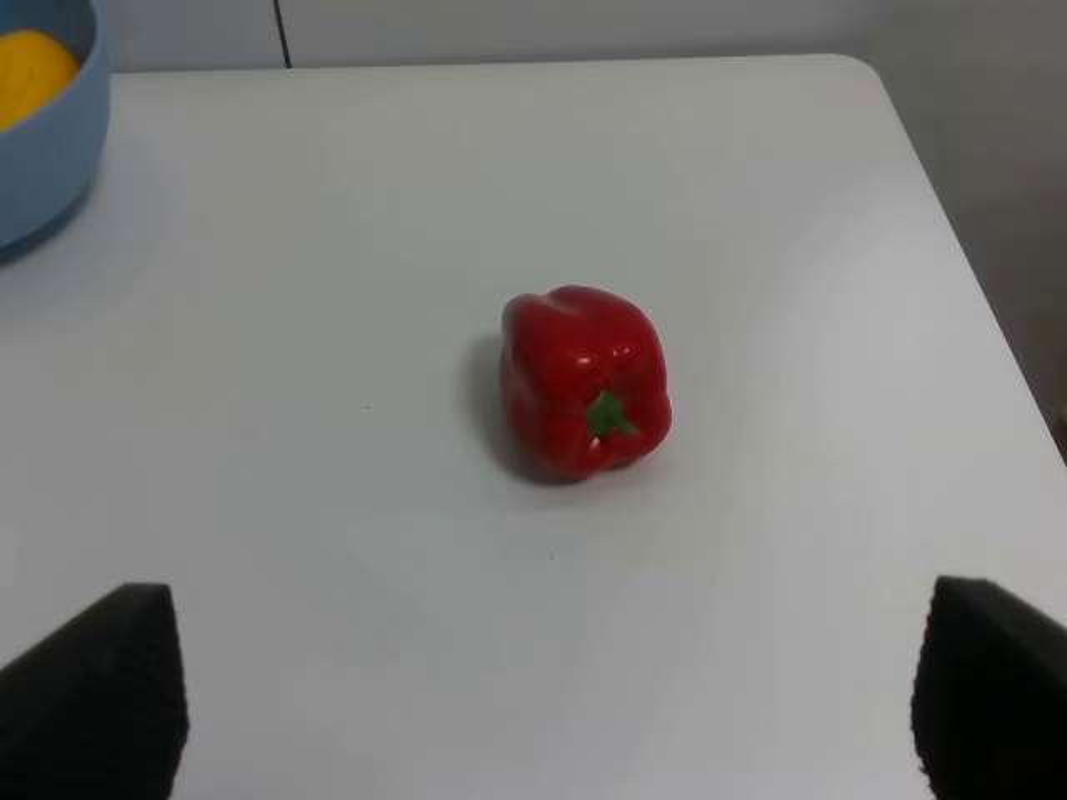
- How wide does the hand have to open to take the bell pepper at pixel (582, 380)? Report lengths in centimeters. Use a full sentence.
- Width-wise, the bell pepper at pixel (582, 380) comes in at 7.4 centimetres.
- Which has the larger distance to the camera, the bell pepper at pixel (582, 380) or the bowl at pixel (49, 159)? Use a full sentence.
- Out of the bell pepper at pixel (582, 380) and the bowl at pixel (49, 159), the one further from the camera is the bowl.
